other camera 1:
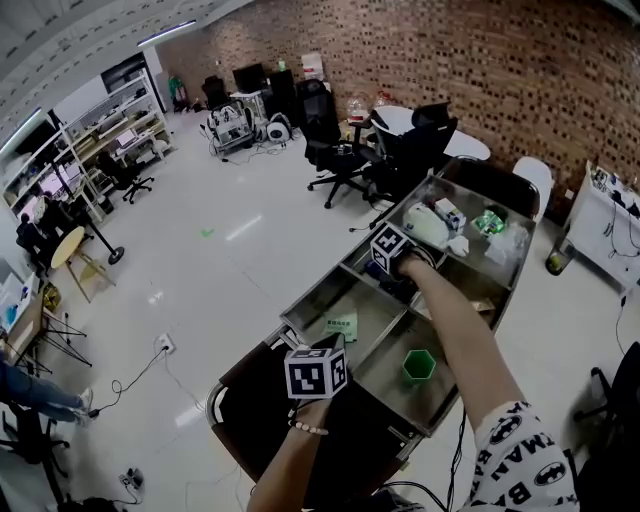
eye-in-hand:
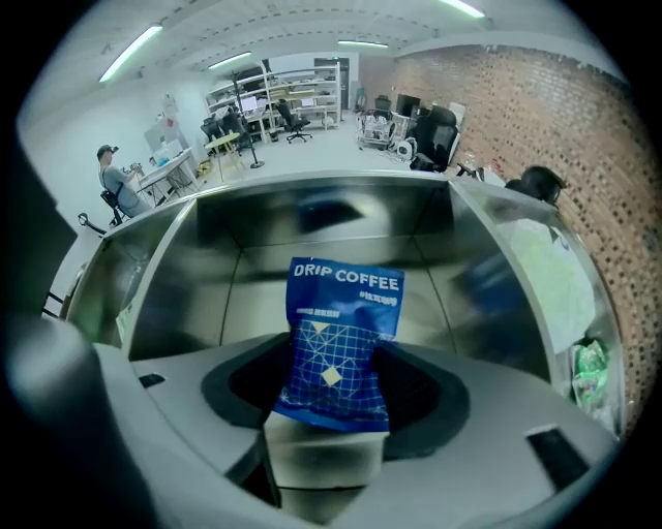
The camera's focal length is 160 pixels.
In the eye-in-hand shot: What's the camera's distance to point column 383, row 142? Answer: 2.59 meters
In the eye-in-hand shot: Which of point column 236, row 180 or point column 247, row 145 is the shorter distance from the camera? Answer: point column 236, row 180
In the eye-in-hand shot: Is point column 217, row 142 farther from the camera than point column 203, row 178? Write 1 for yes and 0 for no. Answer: 0
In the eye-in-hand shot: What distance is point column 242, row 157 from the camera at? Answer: 2.77 meters
